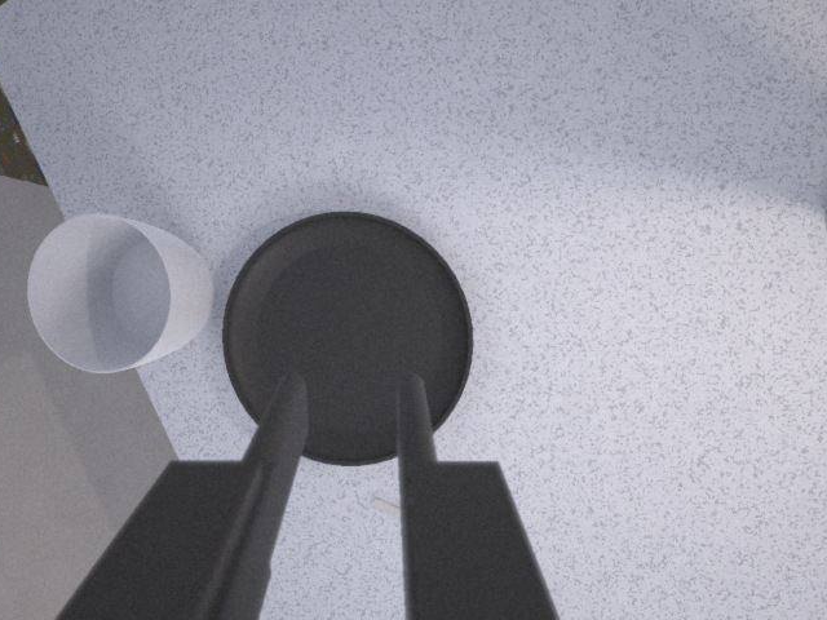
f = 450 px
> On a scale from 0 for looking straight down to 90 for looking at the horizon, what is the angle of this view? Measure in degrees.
5
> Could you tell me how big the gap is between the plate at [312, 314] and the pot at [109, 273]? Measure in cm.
1.9
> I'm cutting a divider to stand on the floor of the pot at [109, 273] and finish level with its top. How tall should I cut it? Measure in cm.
9.2
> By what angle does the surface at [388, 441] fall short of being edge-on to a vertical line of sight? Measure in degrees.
55
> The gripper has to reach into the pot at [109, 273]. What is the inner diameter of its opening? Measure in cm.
14.4
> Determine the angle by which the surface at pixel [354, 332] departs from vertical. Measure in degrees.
90
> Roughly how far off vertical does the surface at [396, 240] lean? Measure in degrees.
56
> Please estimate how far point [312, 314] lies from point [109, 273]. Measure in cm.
23.7
